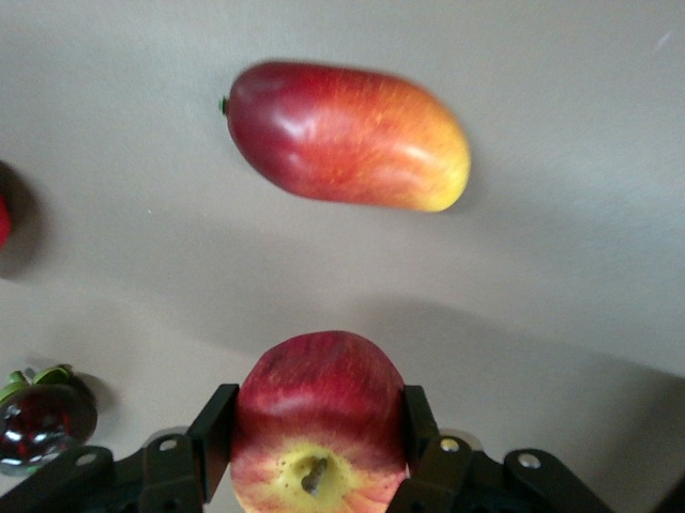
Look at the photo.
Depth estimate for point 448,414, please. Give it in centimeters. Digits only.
27.4
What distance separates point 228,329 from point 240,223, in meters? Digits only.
0.072
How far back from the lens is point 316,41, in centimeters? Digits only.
22.0
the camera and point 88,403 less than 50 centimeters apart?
yep
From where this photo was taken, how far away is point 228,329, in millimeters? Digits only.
273
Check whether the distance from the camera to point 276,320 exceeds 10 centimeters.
yep
